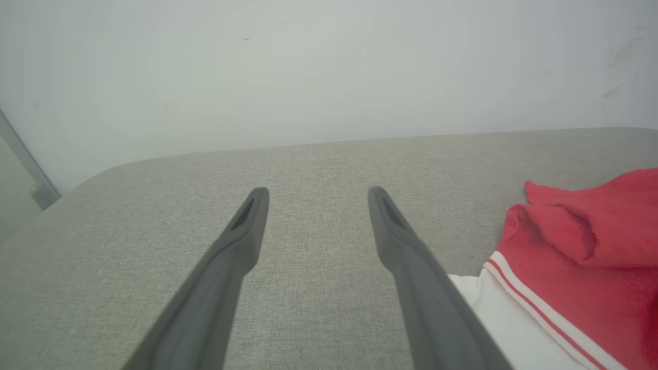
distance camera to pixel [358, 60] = 52.1cm
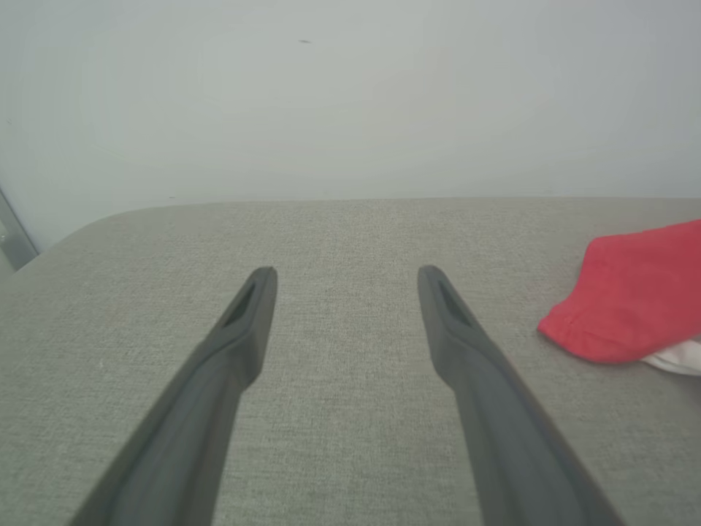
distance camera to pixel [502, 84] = 48.5cm
